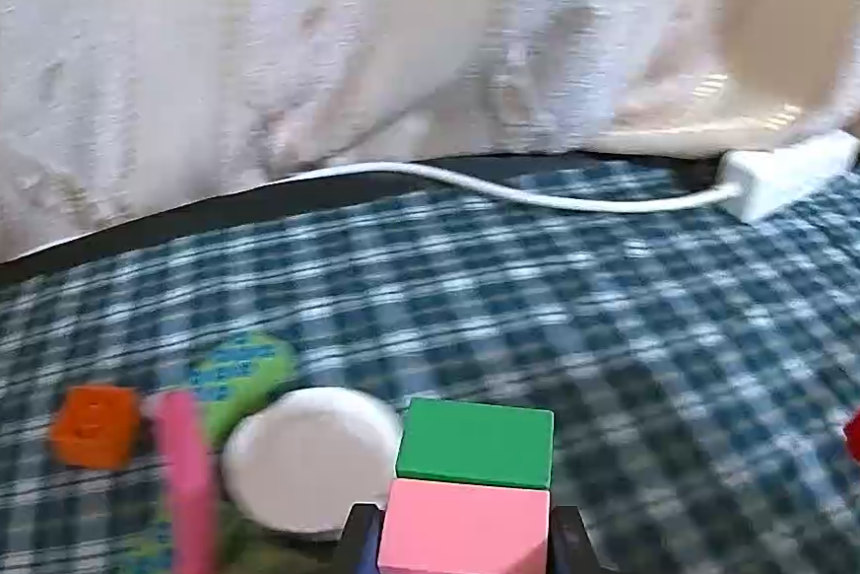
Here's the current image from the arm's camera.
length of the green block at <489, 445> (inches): 1.2
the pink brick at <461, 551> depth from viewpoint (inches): 4.2
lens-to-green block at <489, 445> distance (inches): 4.8
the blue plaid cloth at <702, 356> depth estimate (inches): 11.3
